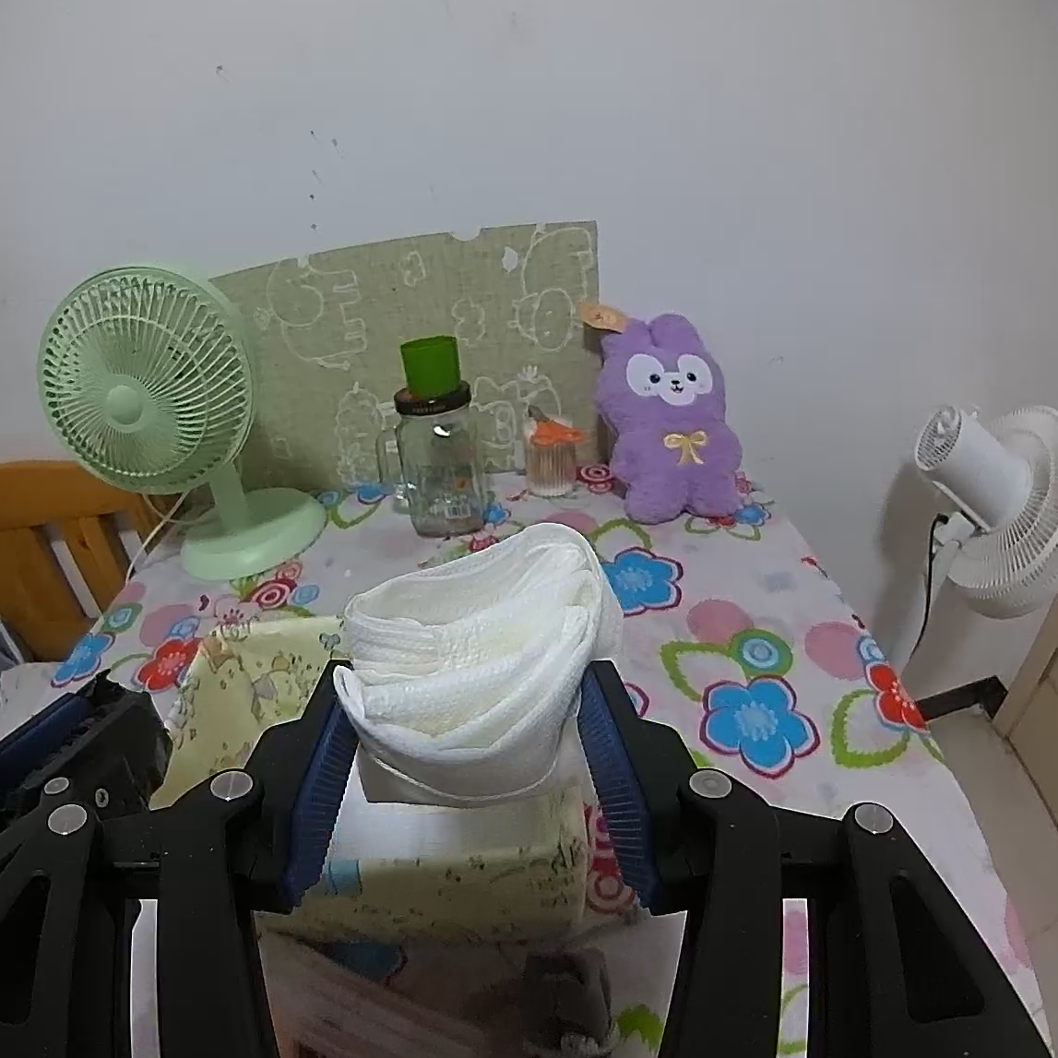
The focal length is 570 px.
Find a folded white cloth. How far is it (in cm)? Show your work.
Location: (474, 647)
Edges: (445, 564), (533, 793)
Apparent size = √((533 − 445)² + (793 − 564)²) = 245 px
Physical size ≈ 5.4 cm
Depth = focal length × physical size / apparent size = 570 × 5.4 / 245 = 12.6 cm
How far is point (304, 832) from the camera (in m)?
0.071
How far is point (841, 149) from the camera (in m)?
0.445
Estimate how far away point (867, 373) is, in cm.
58.4
